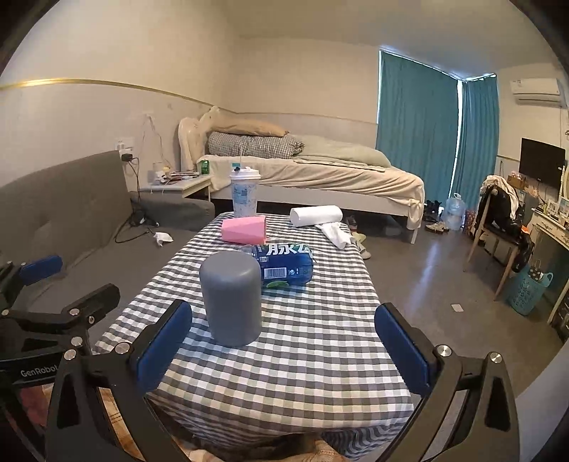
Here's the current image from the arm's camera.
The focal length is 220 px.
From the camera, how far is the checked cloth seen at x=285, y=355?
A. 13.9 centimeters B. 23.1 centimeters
B
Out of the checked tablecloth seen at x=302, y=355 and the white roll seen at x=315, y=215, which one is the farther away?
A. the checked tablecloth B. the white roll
B
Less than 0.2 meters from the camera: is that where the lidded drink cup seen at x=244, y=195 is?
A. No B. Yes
A
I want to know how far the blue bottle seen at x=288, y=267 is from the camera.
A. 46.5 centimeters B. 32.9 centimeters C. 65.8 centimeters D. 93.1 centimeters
B
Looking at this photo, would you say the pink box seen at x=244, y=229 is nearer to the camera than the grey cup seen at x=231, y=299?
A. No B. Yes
A
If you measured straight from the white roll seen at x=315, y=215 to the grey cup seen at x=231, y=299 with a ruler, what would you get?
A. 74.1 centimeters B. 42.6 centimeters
B
